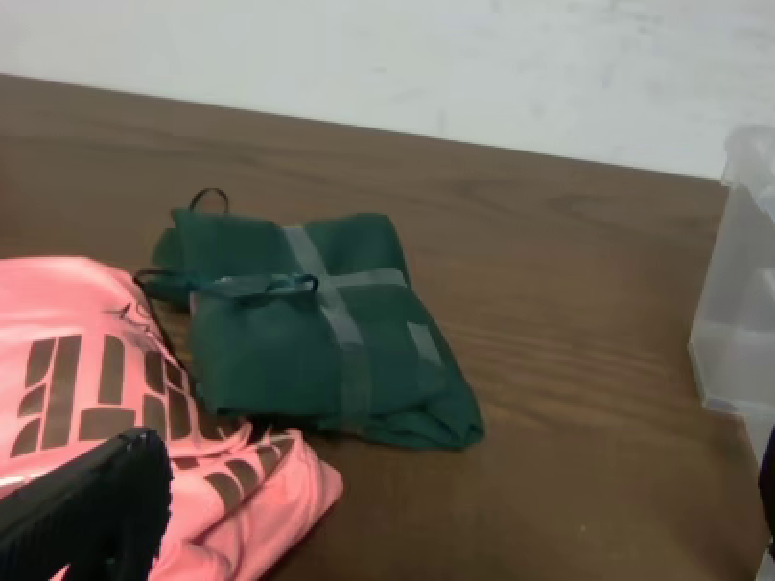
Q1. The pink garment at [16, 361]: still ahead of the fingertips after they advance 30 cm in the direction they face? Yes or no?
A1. no

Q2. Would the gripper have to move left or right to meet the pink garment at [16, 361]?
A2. left

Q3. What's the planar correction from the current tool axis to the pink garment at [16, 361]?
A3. 18.0 cm left; 8.6 cm down

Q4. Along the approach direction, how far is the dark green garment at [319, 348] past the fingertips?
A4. 15.5 cm

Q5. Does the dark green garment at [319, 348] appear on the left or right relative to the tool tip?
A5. left

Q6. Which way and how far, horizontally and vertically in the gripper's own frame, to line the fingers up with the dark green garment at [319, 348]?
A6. 5.9 cm left; 9.3 cm down

